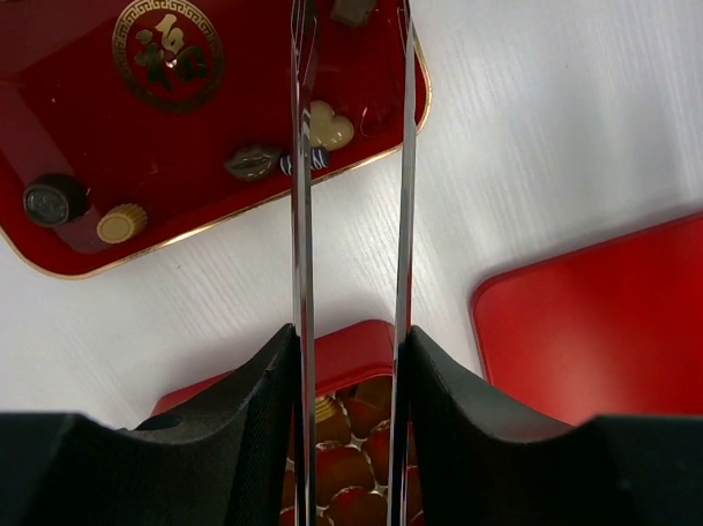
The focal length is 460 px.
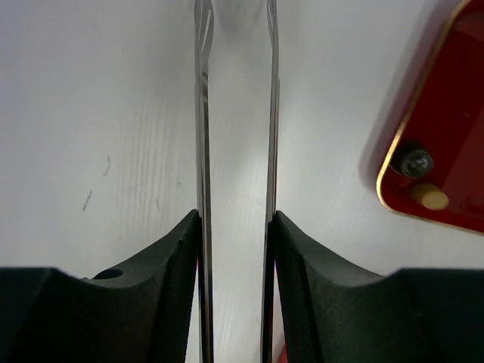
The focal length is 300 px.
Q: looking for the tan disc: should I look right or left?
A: right
